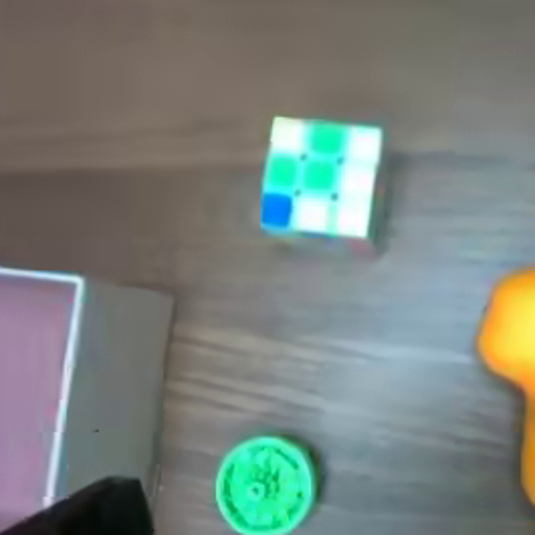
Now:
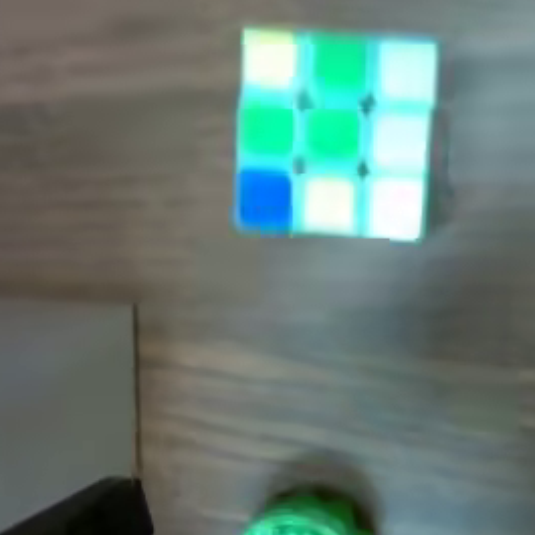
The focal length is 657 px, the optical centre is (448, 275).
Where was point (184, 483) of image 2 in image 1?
[190, 428]
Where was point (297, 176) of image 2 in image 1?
[296, 197]
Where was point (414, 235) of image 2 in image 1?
[362, 236]
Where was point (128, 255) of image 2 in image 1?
[175, 265]
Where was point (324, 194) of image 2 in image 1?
[310, 209]
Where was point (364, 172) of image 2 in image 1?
[335, 197]
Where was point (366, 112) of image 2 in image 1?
[339, 164]
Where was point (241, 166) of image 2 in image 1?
[264, 192]
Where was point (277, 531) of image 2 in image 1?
[255, 450]
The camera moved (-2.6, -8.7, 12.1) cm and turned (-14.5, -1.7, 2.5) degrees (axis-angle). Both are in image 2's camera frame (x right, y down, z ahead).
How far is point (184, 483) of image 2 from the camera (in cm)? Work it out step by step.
Match in image 1: (190, 428)
Lens distortion: small
With the camera's turn undone = (190, 428) rotated by (14.5, 1.7, -2.5) degrees = (222, 269)
Parallax in y = 269 − 483 = -214 px
Pixels from centre = 269 − 275 = -6 px
Depth = (focal length × move down − pixels from centre × move ahead) ÷ parallax = (657 × (-8.7) − (-6) × 12.1) ÷ (-214) = (-5715.9 − (-72.6)) ÷ (-214) = -5643.3 ÷ (-214) = 26.4 cm
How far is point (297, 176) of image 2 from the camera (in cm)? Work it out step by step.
Match in image 1: (296, 197)
Lens distortion: small
With the camera's turn undone = (296, 197) rotated by (14.5, 1.7, -2.5) degrees = (300, 27)
Parallax in y = 27 − 176 = -149 px
Pixels from centre = 27 − 275 = -248 px
Depth = (focal length × move down − pixels from centre × move ahead) ÷ parallax = (657 × (-8.7) − (-248) × 12.1) ÷ (-149) = (-5715.9 − (-3000.8)) ÷ (-149) = -2715.1 ÷ (-149) = 18.2 cm
